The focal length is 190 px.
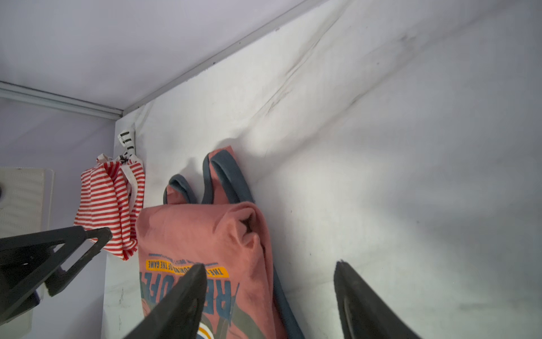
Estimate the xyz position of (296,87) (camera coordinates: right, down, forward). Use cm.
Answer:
(2.4, -6.1, 16.3)

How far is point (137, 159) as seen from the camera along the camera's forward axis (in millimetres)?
383

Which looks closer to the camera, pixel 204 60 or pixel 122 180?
pixel 204 60

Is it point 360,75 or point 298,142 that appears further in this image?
point 298,142

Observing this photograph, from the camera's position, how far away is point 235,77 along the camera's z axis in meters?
0.22

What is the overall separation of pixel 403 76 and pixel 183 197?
0.818 feet

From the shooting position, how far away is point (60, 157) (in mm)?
514

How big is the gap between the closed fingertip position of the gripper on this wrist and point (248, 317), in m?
0.07

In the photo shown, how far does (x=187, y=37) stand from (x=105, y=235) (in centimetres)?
27.2

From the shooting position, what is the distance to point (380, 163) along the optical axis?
0.393 feet

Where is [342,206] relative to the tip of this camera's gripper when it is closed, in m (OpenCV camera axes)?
(0.053, -0.023, 0.039)

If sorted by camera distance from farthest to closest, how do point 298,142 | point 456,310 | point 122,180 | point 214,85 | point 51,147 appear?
point 51,147
point 122,180
point 214,85
point 298,142
point 456,310

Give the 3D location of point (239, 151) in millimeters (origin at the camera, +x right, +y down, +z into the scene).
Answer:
(-31, -13, 205)

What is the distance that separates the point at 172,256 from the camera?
0.20 meters

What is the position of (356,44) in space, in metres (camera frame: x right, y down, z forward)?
(0.062, -0.079, 0.133)

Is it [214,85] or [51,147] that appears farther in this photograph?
[51,147]

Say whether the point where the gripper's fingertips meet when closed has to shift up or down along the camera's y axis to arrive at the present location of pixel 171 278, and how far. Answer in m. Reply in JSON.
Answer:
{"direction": "down", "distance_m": 0.064}

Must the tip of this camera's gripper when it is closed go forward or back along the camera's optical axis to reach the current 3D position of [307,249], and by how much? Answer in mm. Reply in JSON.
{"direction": "forward", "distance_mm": 54}

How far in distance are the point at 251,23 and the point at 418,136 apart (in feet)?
0.68

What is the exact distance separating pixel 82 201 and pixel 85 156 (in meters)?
0.16

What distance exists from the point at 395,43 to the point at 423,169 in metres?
0.07

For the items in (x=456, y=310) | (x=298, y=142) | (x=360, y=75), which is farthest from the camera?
(x=298, y=142)

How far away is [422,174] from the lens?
4.17 inches

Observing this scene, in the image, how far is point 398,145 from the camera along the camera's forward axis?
0.375 ft

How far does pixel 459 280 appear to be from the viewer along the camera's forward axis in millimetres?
94

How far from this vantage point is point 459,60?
0.10 meters

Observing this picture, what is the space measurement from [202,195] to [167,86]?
0.24 metres
